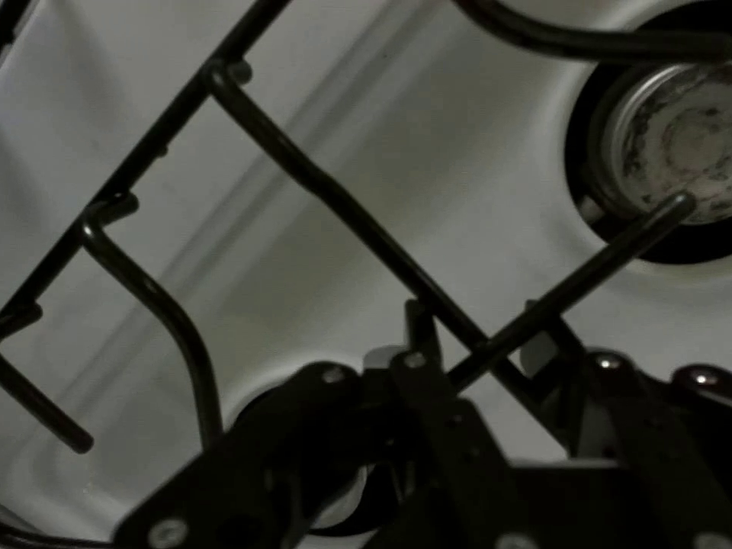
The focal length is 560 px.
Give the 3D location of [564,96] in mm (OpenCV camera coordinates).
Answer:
(76, -68, 214)

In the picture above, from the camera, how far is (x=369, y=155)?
22.8cm

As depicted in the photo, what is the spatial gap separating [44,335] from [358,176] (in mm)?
157

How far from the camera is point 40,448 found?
0.28m

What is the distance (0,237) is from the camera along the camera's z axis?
23.7cm

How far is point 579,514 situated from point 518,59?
0.17 m

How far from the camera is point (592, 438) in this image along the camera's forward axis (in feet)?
0.36

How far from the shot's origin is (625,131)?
209 millimetres

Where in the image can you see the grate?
(373, 232)

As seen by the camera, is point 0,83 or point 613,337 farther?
point 613,337

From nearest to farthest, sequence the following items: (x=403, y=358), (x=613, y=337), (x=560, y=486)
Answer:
(x=560, y=486)
(x=403, y=358)
(x=613, y=337)

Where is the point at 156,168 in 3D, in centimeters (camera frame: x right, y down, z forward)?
(-8.1, -4.1, 21.8)

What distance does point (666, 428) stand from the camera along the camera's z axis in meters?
0.10

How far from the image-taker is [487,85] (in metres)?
0.21

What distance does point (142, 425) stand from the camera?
0.29m

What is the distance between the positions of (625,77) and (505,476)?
18.1cm

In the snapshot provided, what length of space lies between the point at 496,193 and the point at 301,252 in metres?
0.09
